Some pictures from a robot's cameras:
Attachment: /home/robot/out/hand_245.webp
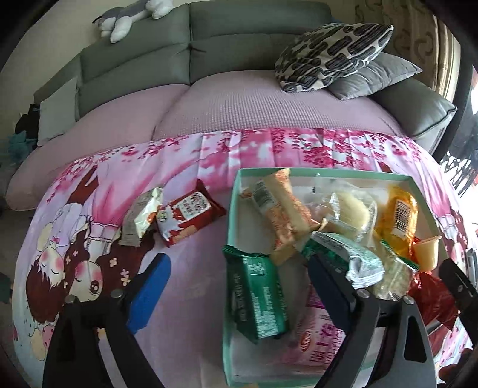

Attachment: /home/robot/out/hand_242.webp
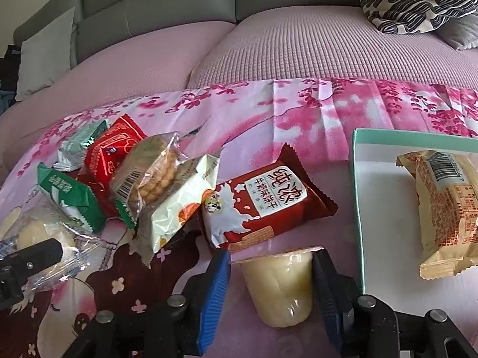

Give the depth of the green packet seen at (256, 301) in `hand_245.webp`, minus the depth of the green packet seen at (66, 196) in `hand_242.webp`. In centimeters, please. -2.8cm.
